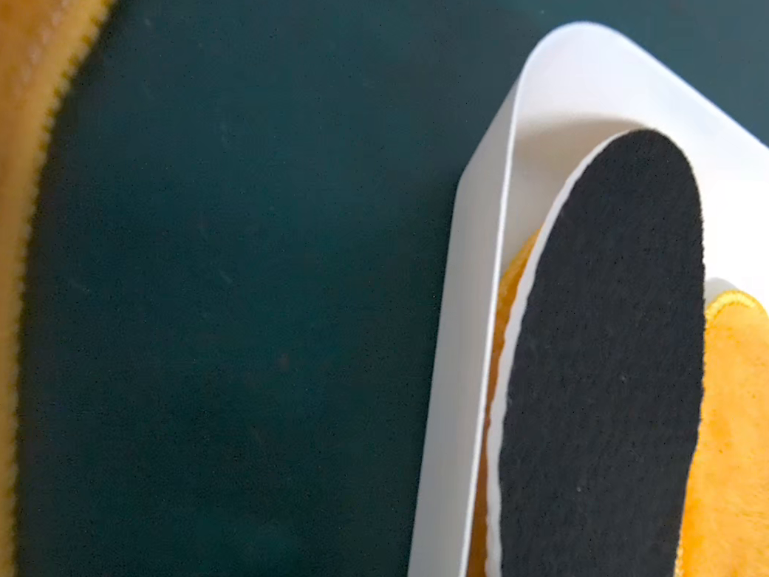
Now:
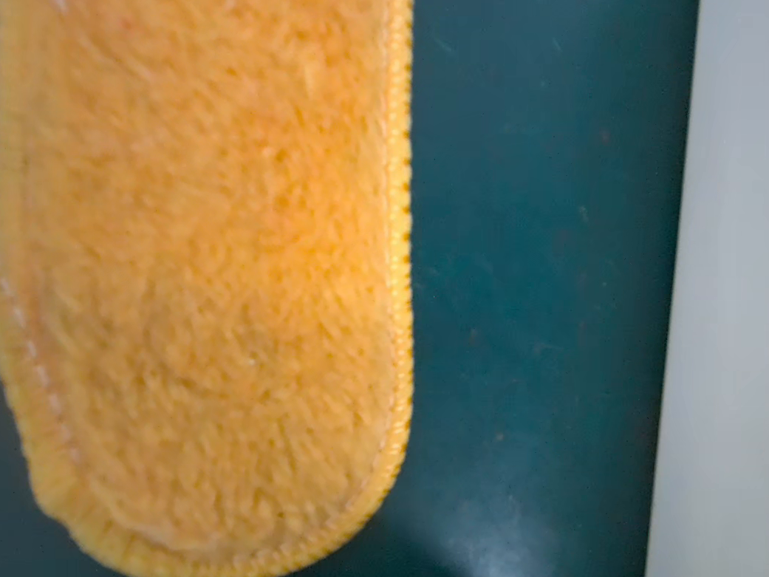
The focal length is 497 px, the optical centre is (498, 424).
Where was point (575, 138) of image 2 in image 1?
[236, 373]
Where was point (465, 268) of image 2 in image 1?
[87, 516]
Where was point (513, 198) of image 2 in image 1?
[153, 438]
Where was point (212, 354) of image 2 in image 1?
out of view
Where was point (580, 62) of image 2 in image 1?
[244, 300]
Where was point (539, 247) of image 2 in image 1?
[187, 483]
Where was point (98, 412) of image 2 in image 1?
out of view
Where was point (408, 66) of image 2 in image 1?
[10, 322]
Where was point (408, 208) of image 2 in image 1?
[6, 465]
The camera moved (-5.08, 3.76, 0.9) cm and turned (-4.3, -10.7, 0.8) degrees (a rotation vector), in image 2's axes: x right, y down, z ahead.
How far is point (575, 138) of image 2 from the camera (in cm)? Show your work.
In image 1: (236, 373)
Lens distortion: small, but non-square pixels can throw off triangulation
Estimated depth: about 10.2 cm
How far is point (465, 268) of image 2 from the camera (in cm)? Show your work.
In image 1: (87, 516)
Lens distortion: small, but non-square pixels can throw off triangulation
Estimated depth: about 9.6 cm
